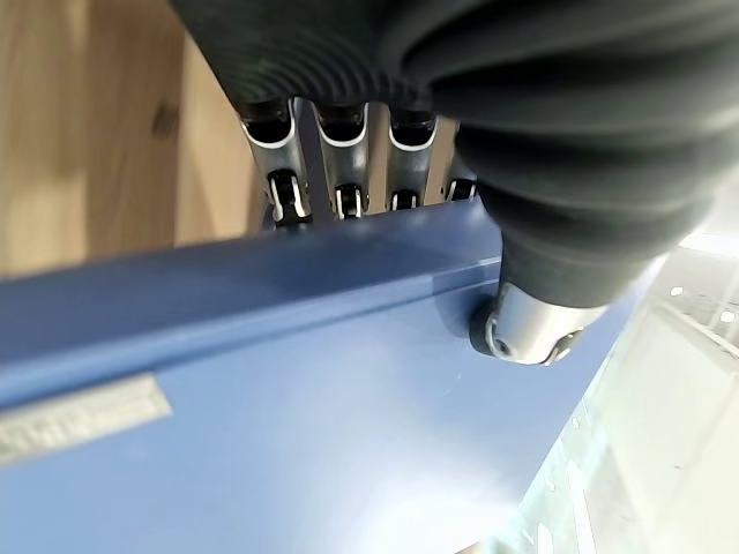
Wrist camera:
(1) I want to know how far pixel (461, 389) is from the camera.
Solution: The depth is 12.3 centimetres.
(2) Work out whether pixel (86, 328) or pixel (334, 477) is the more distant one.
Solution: Pixel (334, 477) is further.
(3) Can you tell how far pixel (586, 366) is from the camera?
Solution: Somewhere near 15.2 centimetres.
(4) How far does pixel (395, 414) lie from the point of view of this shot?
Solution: Depth: 11.7 centimetres.
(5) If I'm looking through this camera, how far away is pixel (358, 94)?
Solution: I'd estimate 7.4 centimetres.
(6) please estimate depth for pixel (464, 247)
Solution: It's roughly 9.9 centimetres from the lens.
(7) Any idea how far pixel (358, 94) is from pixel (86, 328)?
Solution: Close to 7.1 centimetres.
